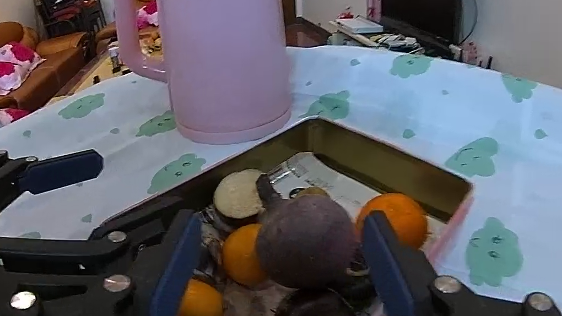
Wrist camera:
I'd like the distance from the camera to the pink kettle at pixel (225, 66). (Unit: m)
The depth is 0.317 m.
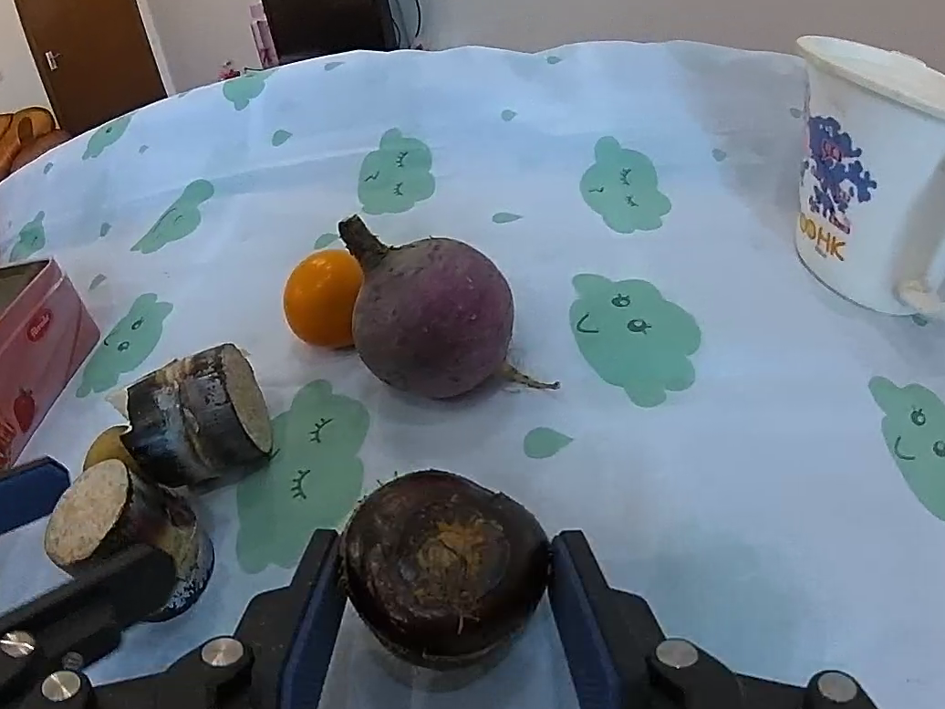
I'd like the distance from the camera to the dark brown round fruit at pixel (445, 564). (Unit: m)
The depth is 0.104 m.
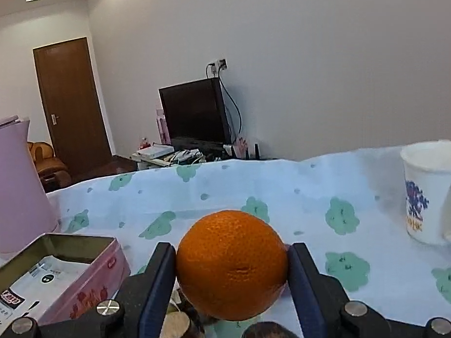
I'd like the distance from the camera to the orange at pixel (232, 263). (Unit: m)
The depth is 0.102 m.
